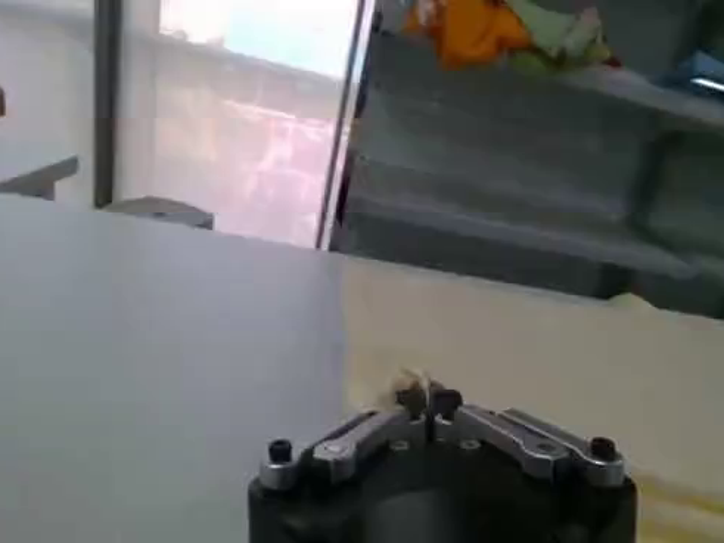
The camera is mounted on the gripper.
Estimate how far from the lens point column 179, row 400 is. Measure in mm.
Roughly 259 millimetres.
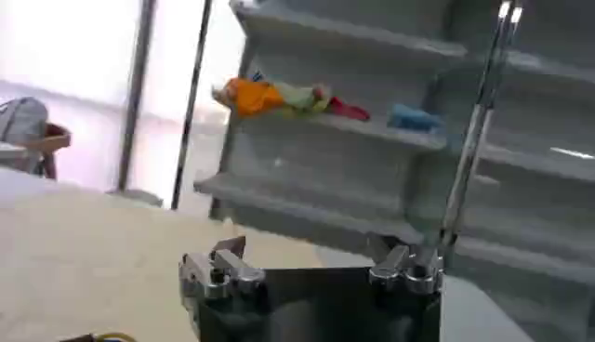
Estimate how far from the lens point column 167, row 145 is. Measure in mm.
Roughly 1840 millimetres.
